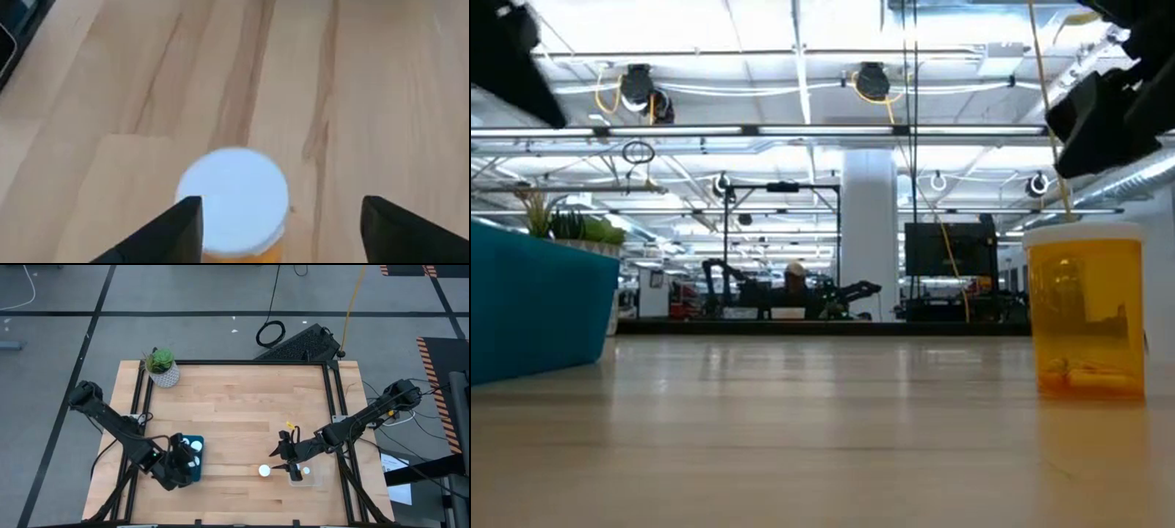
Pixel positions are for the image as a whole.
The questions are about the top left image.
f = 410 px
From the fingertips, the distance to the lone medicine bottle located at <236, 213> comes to 50 mm.
